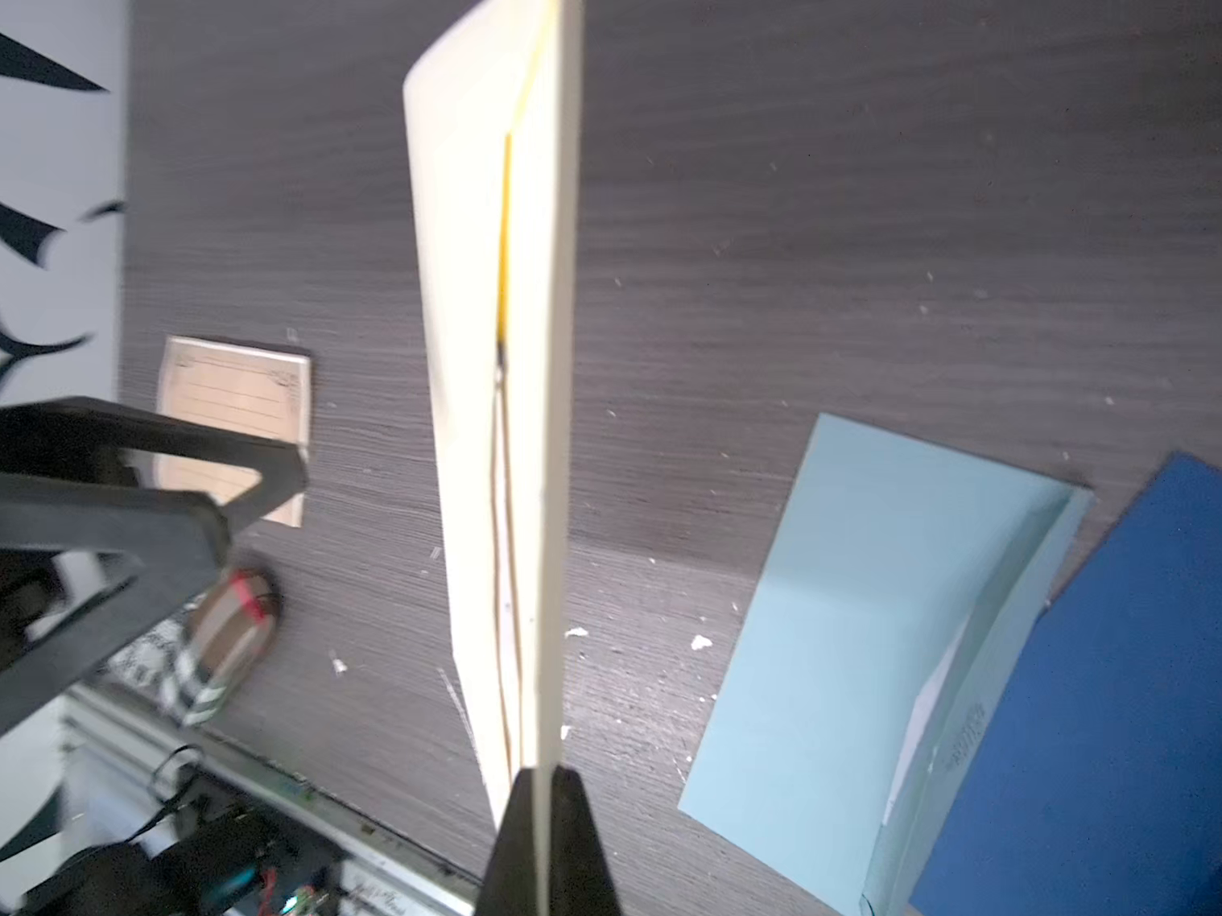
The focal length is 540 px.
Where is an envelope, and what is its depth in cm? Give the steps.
Position in the image: (922, 538)
Endpoints: (769, 865), (959, 452)
Size in pixels = sqrt((959 - 769)^2 + (865 - 452)^2) = 455 px
True size ≈ 21.8 cm
Distance = focal length * true size / size in pixels = 540 * 21.8 / 455 = 25.9 cm
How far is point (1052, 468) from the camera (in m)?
0.233
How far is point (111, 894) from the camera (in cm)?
36.1
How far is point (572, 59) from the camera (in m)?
0.057
